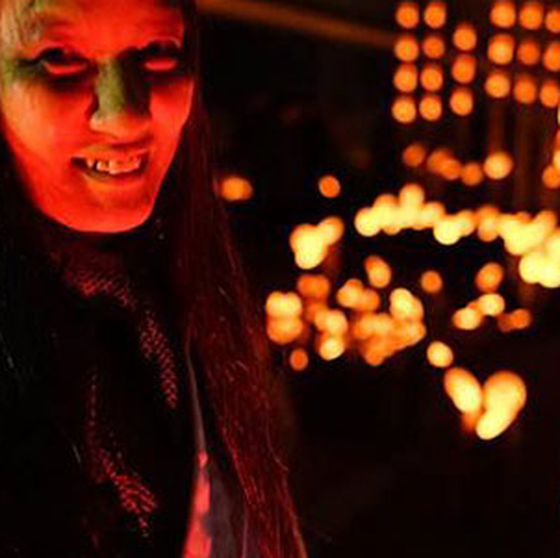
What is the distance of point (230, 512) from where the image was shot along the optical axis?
1.40 meters

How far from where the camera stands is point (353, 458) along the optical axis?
222 inches

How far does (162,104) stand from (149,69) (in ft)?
0.12

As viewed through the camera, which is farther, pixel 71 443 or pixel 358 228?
pixel 358 228

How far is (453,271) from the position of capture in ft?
21.4

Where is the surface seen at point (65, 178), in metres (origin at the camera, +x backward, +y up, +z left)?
(-1.22, 0.10, 0.21)

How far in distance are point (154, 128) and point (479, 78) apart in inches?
249

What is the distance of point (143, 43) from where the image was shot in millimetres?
1206

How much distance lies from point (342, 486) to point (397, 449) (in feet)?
1.74

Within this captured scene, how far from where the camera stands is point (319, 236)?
19.7 feet

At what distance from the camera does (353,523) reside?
4866 mm

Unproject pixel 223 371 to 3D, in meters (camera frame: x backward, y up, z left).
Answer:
(-1.51, -0.11, 0.07)

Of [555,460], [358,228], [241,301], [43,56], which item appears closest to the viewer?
[43,56]

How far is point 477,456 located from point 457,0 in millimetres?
10303

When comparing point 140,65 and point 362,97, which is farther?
point 362,97

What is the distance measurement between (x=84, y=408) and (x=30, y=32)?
375 millimetres

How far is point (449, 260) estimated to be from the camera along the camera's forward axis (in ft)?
21.6

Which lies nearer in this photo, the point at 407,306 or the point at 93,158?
the point at 93,158

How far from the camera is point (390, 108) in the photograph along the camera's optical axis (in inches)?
302

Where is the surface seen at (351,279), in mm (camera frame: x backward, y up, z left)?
(-6248, -1, -353)

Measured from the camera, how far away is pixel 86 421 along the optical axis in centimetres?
127

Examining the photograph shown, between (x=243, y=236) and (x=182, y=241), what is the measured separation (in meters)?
4.72

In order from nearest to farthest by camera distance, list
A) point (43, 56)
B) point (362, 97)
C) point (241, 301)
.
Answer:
point (43, 56) < point (241, 301) < point (362, 97)
